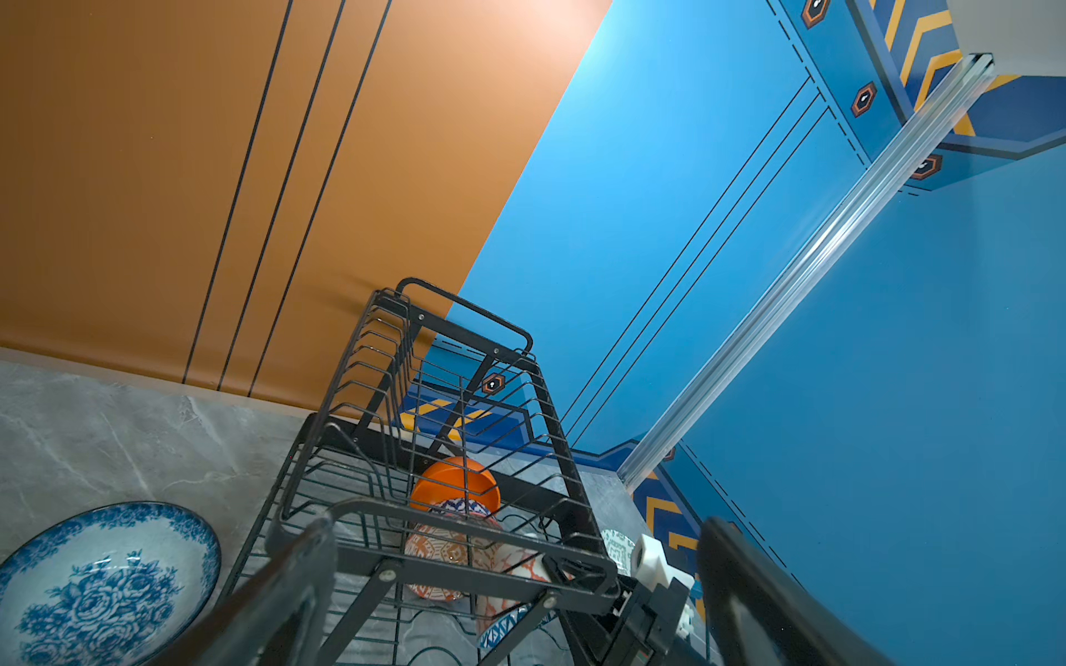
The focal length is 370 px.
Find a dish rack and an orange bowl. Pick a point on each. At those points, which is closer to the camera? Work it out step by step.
Dish rack: pixel (435, 394), depth: about 63.0 cm
Orange bowl: pixel (438, 487), depth: about 45.4 cm
Compare the depths: 45.4 < 63.0
Answer: orange bowl
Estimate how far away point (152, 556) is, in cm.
31.0
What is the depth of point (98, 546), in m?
0.29
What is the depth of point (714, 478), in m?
0.77
